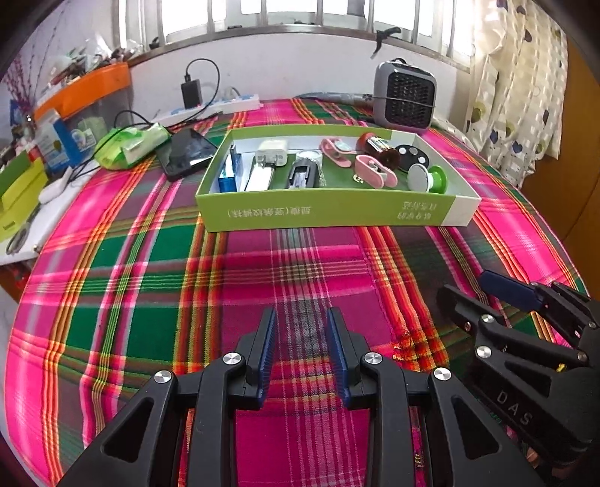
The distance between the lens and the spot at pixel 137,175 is 24.8 cm.
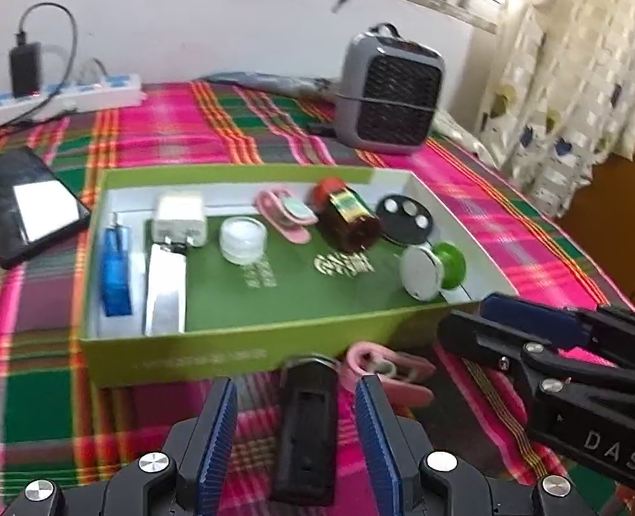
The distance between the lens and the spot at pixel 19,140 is 31.6 cm.
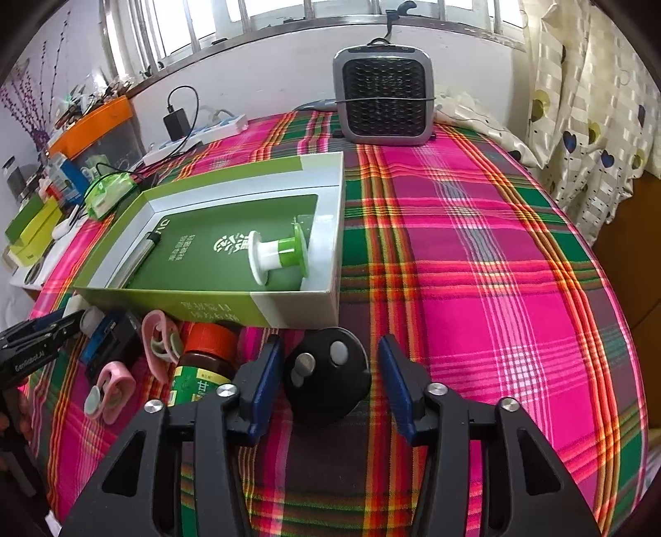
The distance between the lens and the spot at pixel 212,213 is 22.5 cm.
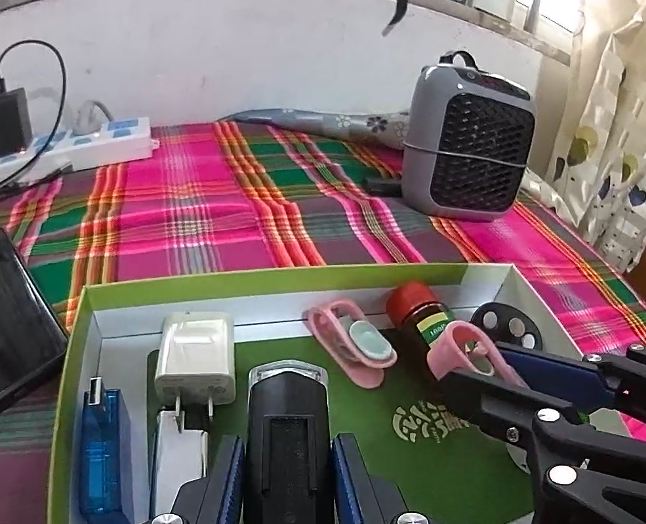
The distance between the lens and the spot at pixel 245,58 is 46.3 cm.
